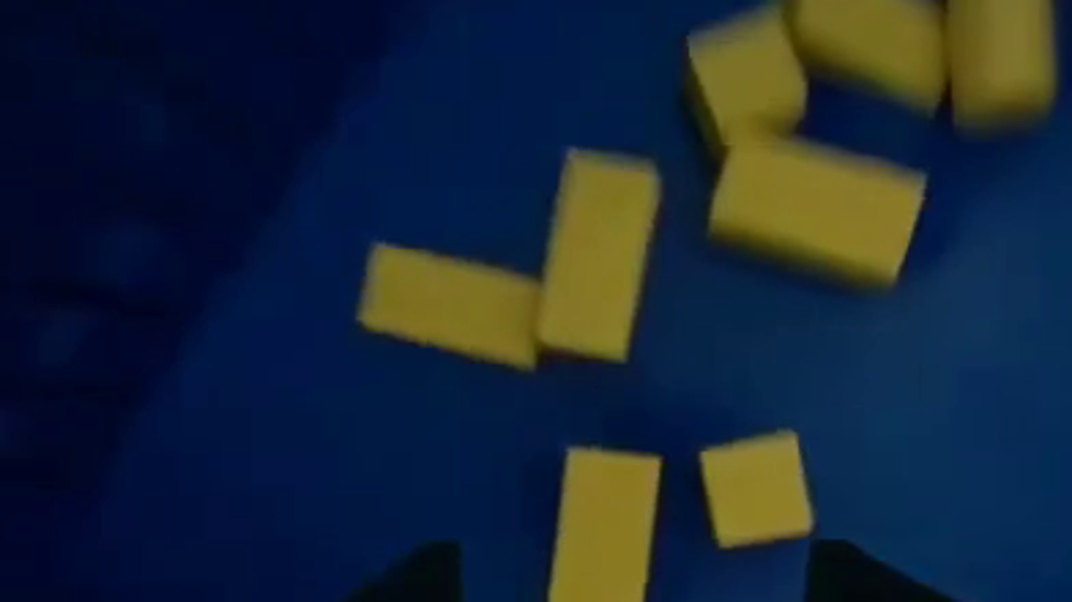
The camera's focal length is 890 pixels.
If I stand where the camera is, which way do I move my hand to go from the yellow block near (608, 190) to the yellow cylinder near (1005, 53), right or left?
Right

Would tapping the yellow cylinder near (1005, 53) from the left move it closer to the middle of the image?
No

